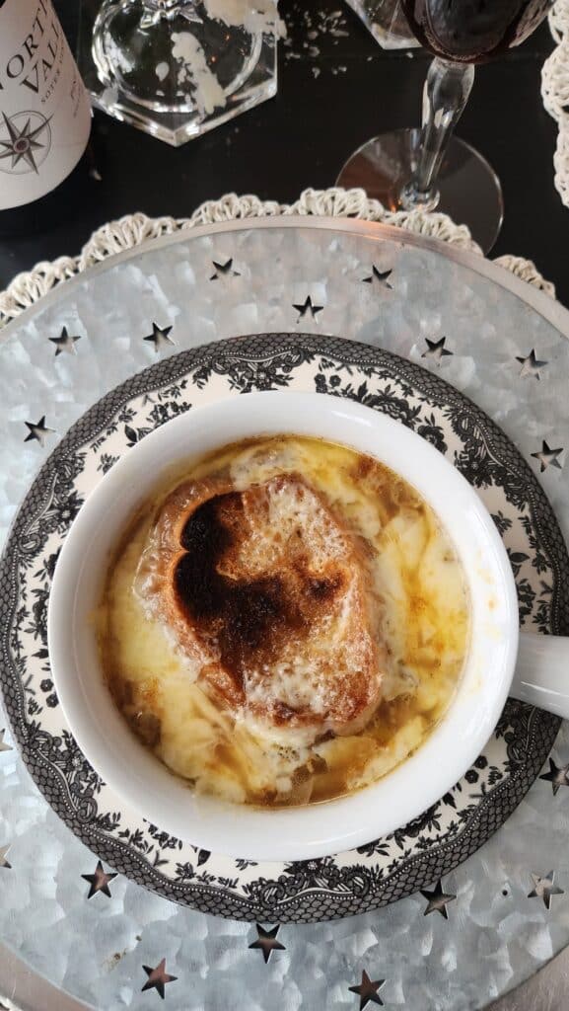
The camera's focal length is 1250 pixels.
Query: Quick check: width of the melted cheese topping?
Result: 12.3 cm
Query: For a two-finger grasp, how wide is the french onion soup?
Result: 12.4 cm
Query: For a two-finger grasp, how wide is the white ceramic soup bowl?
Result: 15.2 cm
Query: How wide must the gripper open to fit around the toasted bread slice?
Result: 6.9 cm
